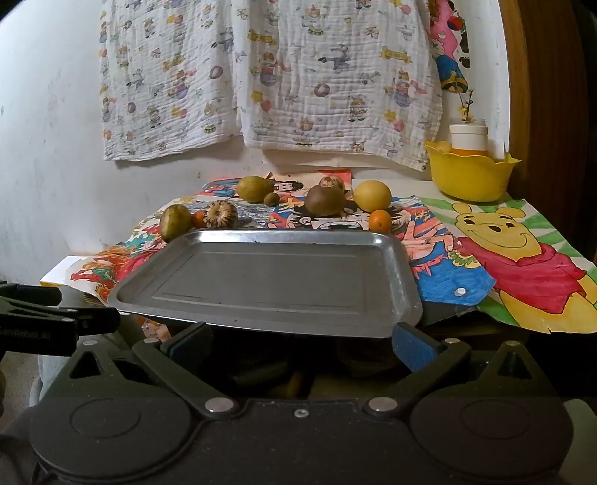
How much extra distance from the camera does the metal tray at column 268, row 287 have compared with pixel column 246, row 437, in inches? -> About 9.3 inches
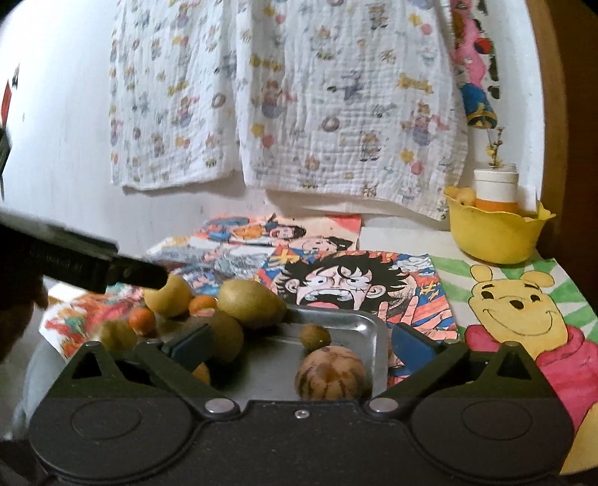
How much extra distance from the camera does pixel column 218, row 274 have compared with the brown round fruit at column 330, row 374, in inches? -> About 9.2 inches
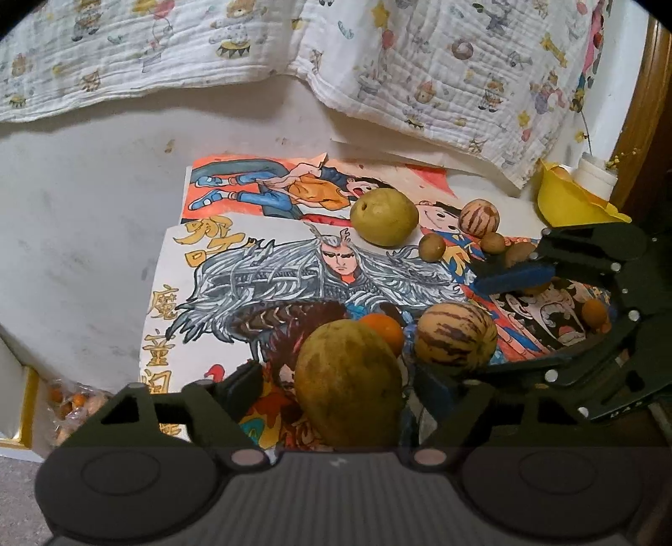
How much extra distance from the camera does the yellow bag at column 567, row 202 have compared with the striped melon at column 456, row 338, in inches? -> About 9.5 inches
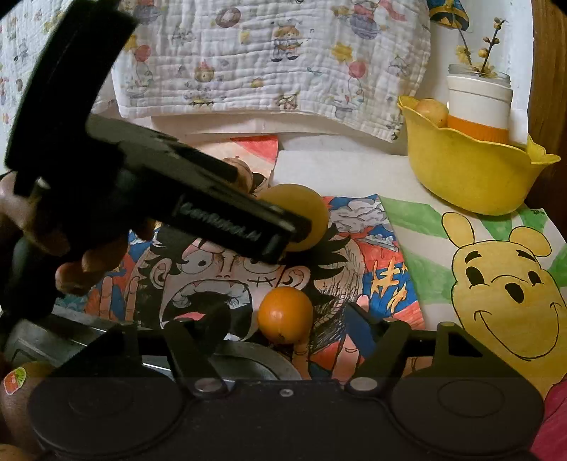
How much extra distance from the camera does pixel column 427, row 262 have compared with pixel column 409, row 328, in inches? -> About 4.7 inches
